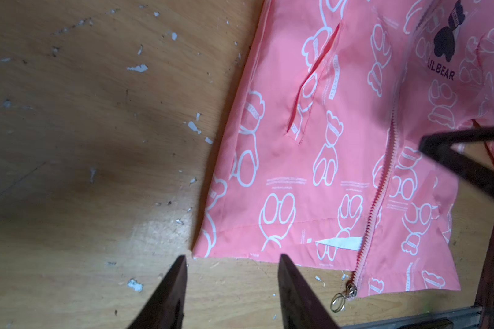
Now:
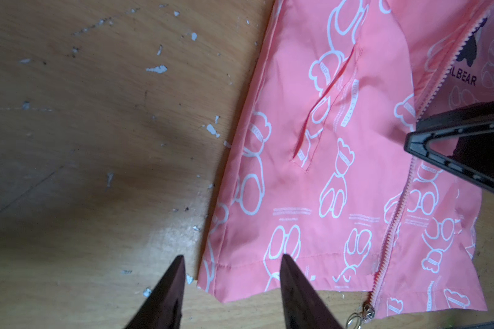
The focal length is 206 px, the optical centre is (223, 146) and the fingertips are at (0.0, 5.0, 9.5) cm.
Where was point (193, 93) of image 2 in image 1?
[174, 92]
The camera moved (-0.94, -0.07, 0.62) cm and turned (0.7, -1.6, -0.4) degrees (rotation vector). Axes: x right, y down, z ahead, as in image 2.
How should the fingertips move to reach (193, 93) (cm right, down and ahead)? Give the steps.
In image 1: (174, 92)
Lens distortion: small
Without the rotation = (174, 92) rotated by (-0.7, 1.6, 0.4) degrees = (181, 95)
Parallax in x = 181 - 193 = -12 px
Pixels from centre = 181 - 223 = -42 px
Depth = (focal length * move right - pixels from centre * move ahead) / parallax = (206 * (-0.94) - (-42) * 0.62) / (-12) = (-193.64 - (-26.04)) / (-12) = -167.6 / (-12) = 14.0 cm
Right of the camera ~ -2.1 cm
Down from the camera ~ -3.3 cm
Offset = (right, down, depth) - fingertips = (-2.1, -3.3, 14.0) - (0.0, 5.0, 9.5) = (-2.1, -8.3, 4.5) cm
Between the fingers? no
